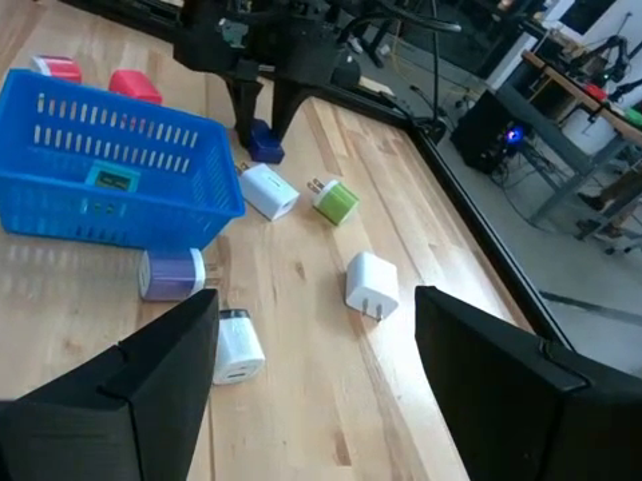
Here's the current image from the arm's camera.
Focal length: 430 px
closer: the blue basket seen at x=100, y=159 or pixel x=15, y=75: Pixel x=15, y=75
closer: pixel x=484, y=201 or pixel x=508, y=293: Pixel x=508, y=293
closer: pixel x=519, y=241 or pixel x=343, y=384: Pixel x=343, y=384
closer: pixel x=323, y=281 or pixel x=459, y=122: Pixel x=323, y=281
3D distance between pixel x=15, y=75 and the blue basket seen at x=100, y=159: 8 cm
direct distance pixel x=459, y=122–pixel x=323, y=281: 359 cm
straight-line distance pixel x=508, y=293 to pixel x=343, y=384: 28 cm
